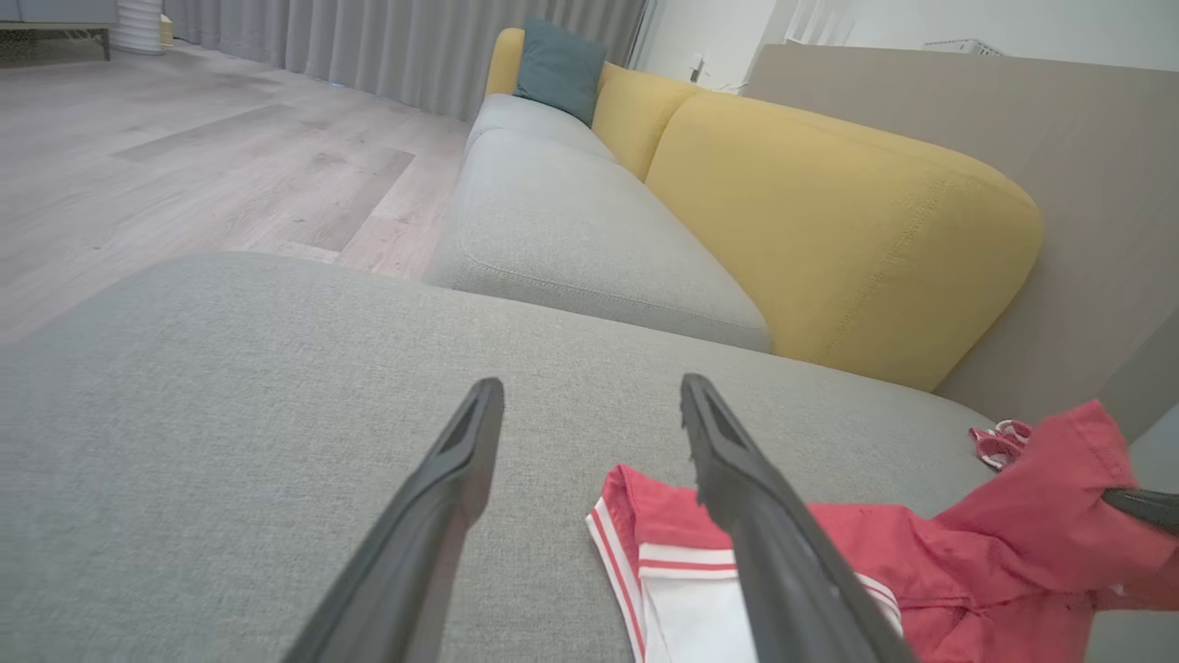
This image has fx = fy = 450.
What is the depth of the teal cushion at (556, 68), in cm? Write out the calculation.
Real size ≈ 43.5 cm
Opposite edges: (522, 54), (597, 86)
Size in the image = sqrt((597 - 522)^2 + (86 - 54)^2) = 82 px
Depth = focal length * real size / size in the image = 450 * 43.5 / 82 = 238.7 cm
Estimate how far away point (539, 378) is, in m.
0.356
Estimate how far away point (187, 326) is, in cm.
29.9
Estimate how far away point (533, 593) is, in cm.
21.8
